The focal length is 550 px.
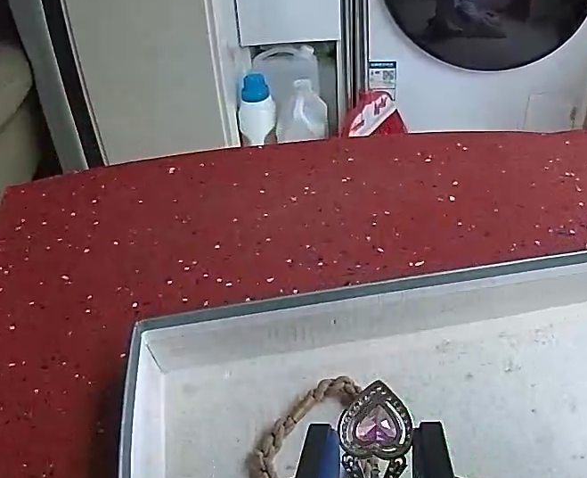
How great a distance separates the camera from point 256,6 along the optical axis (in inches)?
45.48

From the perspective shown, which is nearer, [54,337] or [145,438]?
[145,438]

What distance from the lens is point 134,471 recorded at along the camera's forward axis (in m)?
0.18

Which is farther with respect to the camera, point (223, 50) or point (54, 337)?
point (223, 50)

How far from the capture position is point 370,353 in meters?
0.24

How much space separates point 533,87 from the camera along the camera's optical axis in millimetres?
1207

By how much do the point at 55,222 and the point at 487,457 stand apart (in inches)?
11.92

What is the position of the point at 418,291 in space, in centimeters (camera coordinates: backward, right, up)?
(-23.0, 5.3, -2.2)

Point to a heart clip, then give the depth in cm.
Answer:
(376,424), 12.3 cm

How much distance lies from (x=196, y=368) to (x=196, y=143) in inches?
33.00

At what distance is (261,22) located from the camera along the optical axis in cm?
118.3

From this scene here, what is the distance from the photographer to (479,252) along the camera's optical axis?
285mm

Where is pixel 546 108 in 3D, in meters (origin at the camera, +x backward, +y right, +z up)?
(-1.242, 0.616, 0.340)

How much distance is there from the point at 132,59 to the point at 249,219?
71.1 centimetres

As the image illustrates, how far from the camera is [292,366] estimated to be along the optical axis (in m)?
0.24

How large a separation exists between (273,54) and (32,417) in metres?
1.13

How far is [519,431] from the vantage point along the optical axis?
200 mm

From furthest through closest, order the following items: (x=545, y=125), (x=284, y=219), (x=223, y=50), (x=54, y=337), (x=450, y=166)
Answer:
(x=545, y=125)
(x=223, y=50)
(x=450, y=166)
(x=284, y=219)
(x=54, y=337)
